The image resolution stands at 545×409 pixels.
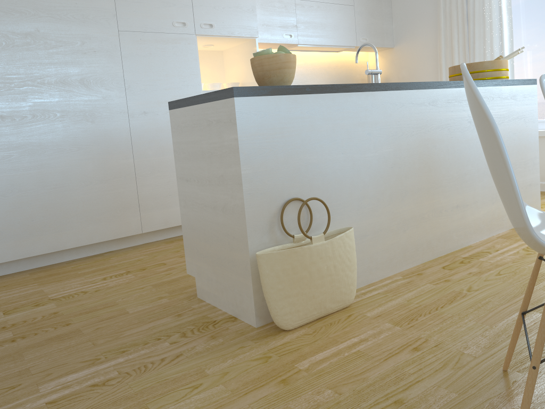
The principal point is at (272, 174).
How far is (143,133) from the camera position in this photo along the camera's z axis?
11.3 ft

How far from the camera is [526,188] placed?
313cm

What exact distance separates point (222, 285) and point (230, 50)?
2817 millimetres

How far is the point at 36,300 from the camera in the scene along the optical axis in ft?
8.05

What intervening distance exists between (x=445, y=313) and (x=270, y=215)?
79cm

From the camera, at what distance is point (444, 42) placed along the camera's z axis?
475 centimetres

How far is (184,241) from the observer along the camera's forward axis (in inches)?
91.5

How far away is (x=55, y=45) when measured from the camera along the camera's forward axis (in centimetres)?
307

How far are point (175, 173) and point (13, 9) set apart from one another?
149 cm

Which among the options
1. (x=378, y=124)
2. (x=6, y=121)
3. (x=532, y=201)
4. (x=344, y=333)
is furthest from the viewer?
(x=532, y=201)

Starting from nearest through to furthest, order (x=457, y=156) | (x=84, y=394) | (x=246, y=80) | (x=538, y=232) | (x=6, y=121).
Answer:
(x=538, y=232), (x=84, y=394), (x=457, y=156), (x=6, y=121), (x=246, y=80)

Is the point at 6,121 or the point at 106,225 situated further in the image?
the point at 106,225

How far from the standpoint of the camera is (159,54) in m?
3.48

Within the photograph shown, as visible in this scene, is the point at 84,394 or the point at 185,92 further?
the point at 185,92

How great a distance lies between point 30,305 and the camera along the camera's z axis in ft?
7.80

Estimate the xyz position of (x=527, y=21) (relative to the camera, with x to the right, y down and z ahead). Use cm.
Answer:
(229, -137, 423)

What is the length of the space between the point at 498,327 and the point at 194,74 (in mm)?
2762

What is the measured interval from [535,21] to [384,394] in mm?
4000

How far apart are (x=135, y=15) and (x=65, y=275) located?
1848 mm

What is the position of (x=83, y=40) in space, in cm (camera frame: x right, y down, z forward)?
(-127, -90, 317)

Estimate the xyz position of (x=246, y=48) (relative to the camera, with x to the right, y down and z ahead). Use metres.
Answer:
(-0.23, -1.11, 4.13)

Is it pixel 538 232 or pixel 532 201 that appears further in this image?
pixel 532 201

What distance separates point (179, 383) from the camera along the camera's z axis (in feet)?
4.95
